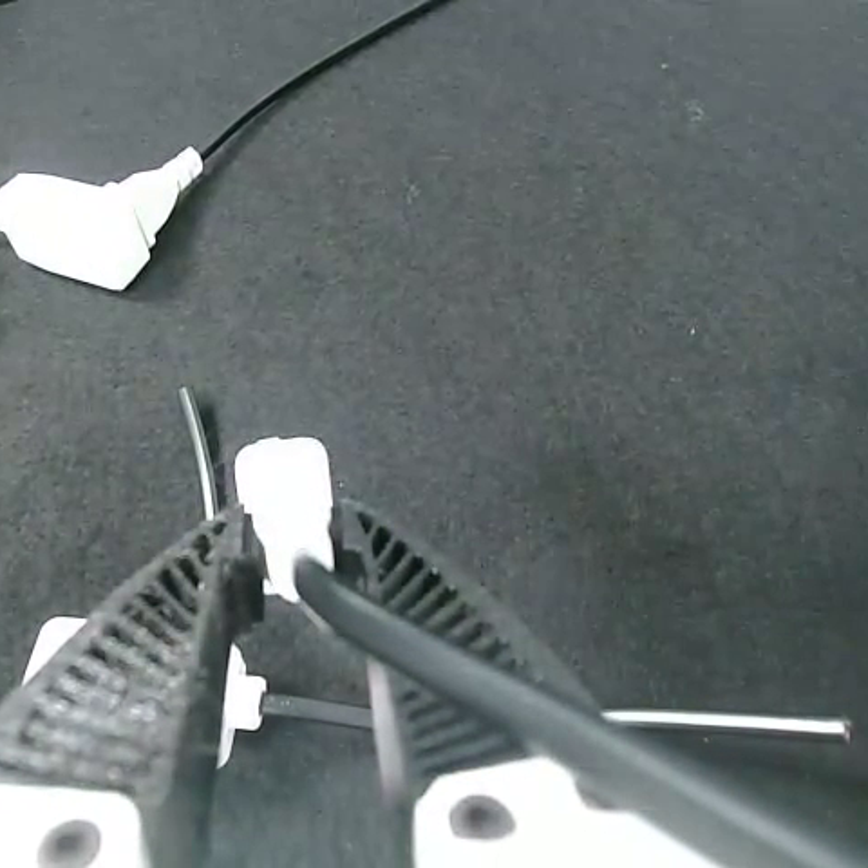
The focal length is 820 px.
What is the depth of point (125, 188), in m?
0.27
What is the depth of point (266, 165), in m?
0.30
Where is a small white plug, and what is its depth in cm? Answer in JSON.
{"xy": [89, 234], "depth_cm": 26.8}
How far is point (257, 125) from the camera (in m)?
0.31
